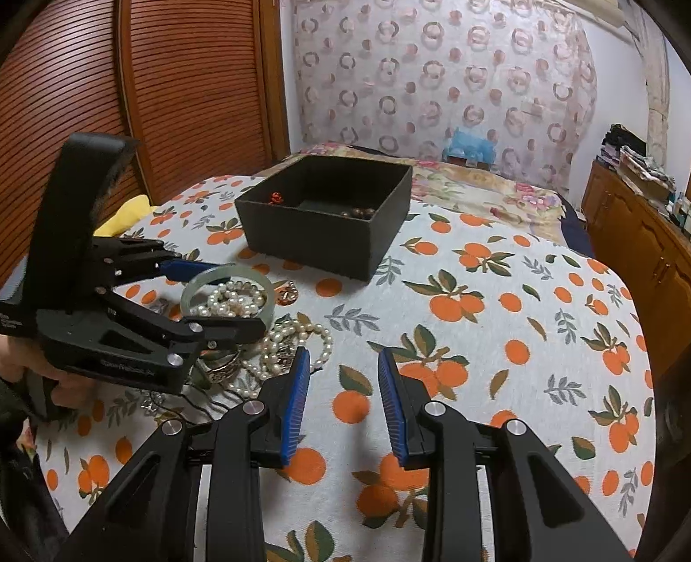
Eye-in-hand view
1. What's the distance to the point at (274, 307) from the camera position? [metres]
0.19
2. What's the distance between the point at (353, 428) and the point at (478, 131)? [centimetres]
211
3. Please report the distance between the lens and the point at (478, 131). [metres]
1.60
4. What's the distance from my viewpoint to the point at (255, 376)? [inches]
6
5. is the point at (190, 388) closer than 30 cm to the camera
Yes
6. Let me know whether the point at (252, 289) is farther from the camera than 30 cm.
No
